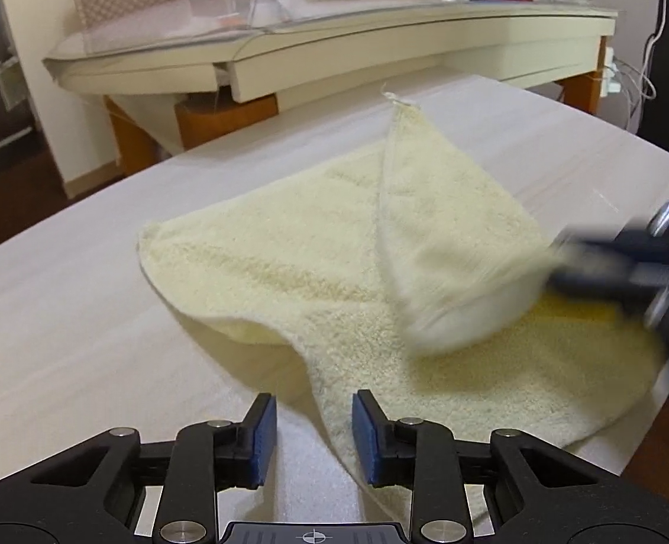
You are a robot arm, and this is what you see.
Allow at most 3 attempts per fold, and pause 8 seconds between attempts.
Query: How much deeper does the pale yellow towel near (312, 267) sit in the image than the point at (628, 413) in millimeters?
Result: 76 millimeters
Query: am i right that the point at (51, 318) is further from camera than the long cream table near (371, 41)
Yes or no?
Result: no
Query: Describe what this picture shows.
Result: A pale yellow towel lies partly folded on a whitish table, with a blurred dark gripper at the right and another gripper's open jaws with blue pads in the foreground.
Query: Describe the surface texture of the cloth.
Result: The cloth has a fuzzy, looped texture like terry towelling.
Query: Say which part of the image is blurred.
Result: The dark gripper at the right is blurred, along with the part of the cloth beside it.
Query: Would you say the point at (225, 497) or the white table near (16, 319) is farther from the camera?
Result: the white table near (16, 319)
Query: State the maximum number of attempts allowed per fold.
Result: 3 attempts
